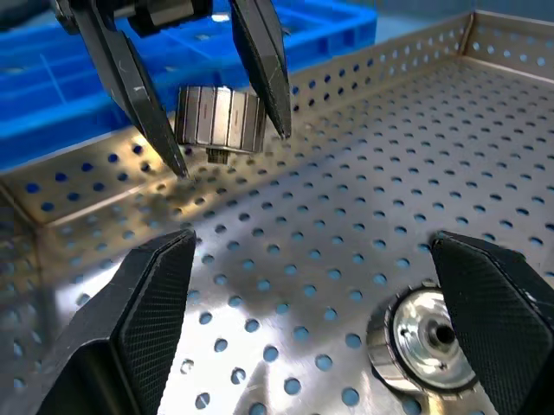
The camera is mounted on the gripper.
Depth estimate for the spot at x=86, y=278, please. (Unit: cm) It's roughly 17 centimeters from the lens.
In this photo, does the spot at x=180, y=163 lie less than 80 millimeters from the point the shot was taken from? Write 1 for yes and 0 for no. 0
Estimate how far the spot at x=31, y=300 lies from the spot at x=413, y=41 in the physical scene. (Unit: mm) Best guess: 327 millimeters.
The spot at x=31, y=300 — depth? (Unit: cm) The camera is 16 centimeters from the spot at x=31, y=300.
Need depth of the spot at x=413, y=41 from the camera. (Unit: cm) Looks like 29 centimeters.
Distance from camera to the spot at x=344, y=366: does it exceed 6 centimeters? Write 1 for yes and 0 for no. 1
